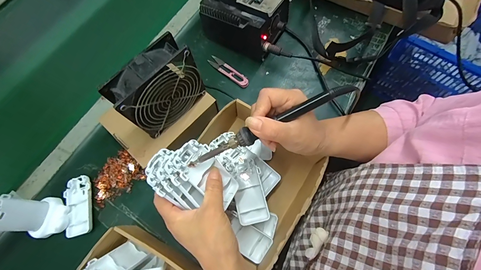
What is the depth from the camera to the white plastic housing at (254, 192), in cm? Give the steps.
Opposite edges: (246, 159), (262, 222)
Physical span across the line of sight ≈ 9.9 cm
Span in pixels = sqrt((262 - 246)^2 + (222 - 159)^2) = 65 px
Focal length ≈ 230 px
Distance from the camera = focal length * physical span / span in pixels = 230 * 9.9 / 65 = 35.0 cm
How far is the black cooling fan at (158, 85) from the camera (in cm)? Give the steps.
Opposite edges: (118, 112), (189, 48)
Physical span across the line of sight ≈ 14.0 cm
Span in pixels = sqrt((189 - 118)^2 + (112 - 48)^2) = 96 px
Distance from the camera = focal length * physical span / span in pixels = 230 * 14.0 / 96 = 33.5 cm
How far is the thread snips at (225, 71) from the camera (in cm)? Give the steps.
Opposite edges: (209, 60), (247, 86)
Physical span across the line of sight ≈ 9.5 cm
Span in pixels = sqrt((247 - 209)^2 + (86 - 60)^2) = 46 px
Distance from the camera = focal length * physical span / span in pixels = 230 * 9.5 / 46 = 47.5 cm
